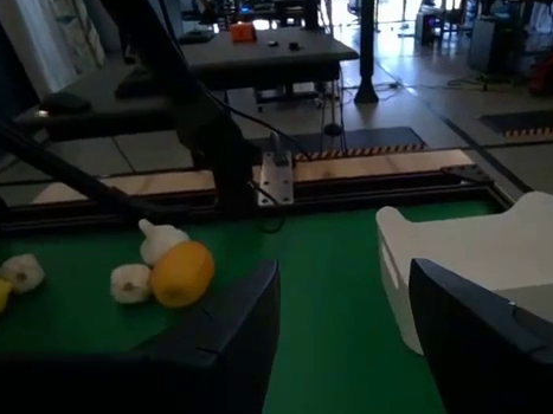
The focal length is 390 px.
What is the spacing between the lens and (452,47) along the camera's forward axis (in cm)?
484.6

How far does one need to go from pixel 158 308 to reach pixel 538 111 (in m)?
3.631

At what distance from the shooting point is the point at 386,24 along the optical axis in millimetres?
4926

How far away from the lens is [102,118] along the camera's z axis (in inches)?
34.79

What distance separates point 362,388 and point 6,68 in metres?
3.989

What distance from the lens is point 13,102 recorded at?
337.5 cm

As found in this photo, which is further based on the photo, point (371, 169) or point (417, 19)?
point (417, 19)

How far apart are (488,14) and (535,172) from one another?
2.767m

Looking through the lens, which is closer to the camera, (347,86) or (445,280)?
(445,280)

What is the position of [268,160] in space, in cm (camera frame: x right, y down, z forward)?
(-1.2, -7.9, 65.4)

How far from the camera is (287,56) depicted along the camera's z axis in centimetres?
89.9

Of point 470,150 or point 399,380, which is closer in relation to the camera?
point 399,380

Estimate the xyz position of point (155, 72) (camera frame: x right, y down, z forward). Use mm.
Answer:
(-131, -147, 434)

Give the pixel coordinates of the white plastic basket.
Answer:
(499, 278)

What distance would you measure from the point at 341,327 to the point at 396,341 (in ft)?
0.174

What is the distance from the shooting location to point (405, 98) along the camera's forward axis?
3.671m

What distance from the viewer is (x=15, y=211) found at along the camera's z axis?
0.611 m

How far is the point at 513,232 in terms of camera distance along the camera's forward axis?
0.395 m
